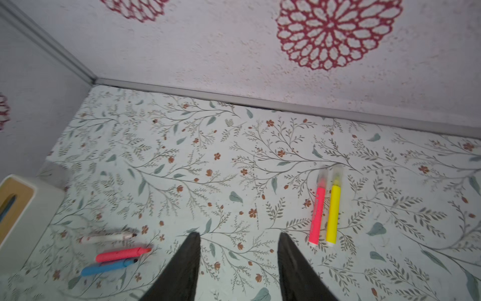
Input: Can you say whether the gripper must move left to come in line with the pink pen at <314, 232>, which is not moving?
Options: Yes | No
Output: No
Input: The white pen at <122, 235> is fixed in place; which horizontal direction should the pink pen at <314, 232> be shifted to reach it?
Options: left | right
Output: left
Input: In the frame, are the gripper jaws left or right of the blue pen at <96, 269>?
Options: right | left
Output: right
Input: In the image, which vertical direction moves the gripper toward the blue pen at <96, 269>?
Options: down | up
Output: down
